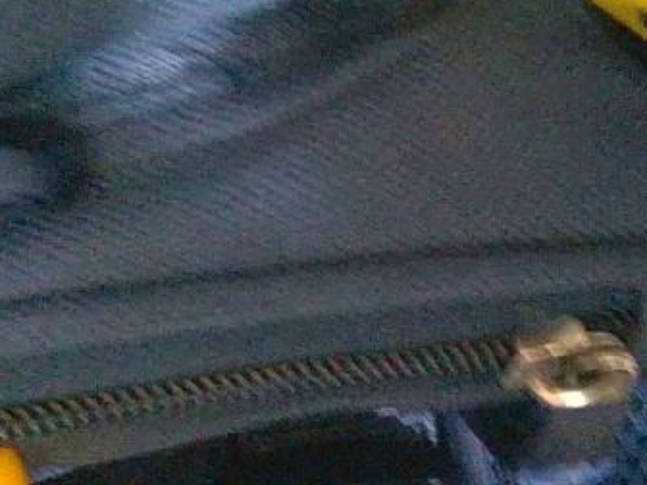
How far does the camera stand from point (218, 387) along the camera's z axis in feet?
0.28

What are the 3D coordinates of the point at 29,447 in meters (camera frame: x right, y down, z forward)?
(-0.033, 0.023, 0.088)

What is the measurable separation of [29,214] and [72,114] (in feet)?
0.04

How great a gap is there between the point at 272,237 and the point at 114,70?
0.02m

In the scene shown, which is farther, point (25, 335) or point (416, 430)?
point (416, 430)

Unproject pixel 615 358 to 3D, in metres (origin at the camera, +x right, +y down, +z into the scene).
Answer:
(0.033, 0.013, 0.085)

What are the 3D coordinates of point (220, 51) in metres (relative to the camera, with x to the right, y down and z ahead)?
(-0.011, -0.020, 0.078)

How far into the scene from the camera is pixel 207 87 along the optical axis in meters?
0.08

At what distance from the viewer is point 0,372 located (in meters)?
0.08

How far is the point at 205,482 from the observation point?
0.11 m

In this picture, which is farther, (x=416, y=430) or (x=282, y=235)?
(x=416, y=430)

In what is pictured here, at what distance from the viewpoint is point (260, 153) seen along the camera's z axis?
78mm

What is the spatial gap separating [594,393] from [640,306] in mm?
11

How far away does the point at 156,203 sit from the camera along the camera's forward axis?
7.6 centimetres

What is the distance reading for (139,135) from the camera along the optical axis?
80mm

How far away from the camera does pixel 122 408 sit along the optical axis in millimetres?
86

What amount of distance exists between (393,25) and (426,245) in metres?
0.02

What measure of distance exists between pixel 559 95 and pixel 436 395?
3.7 centimetres

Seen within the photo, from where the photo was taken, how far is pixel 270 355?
8.5cm
